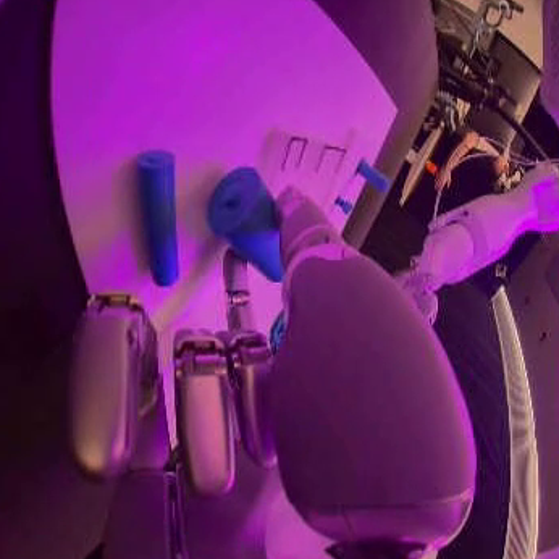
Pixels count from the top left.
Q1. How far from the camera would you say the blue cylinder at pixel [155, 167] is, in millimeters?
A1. 63

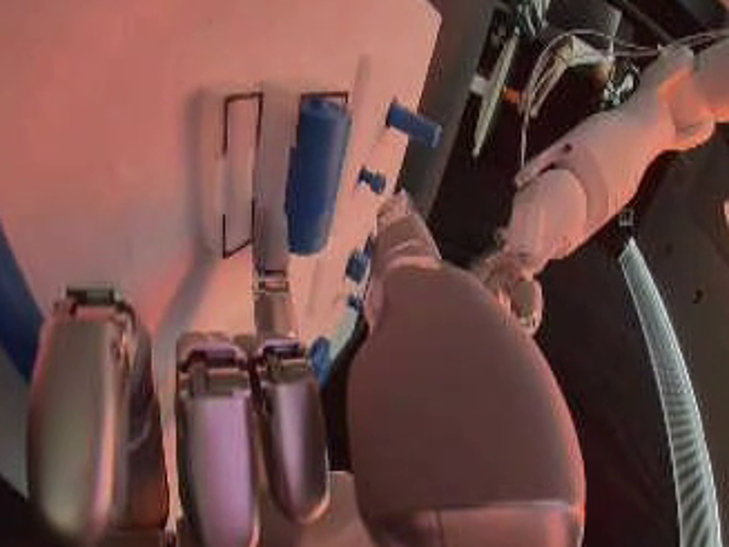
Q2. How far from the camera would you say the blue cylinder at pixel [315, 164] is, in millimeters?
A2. 127

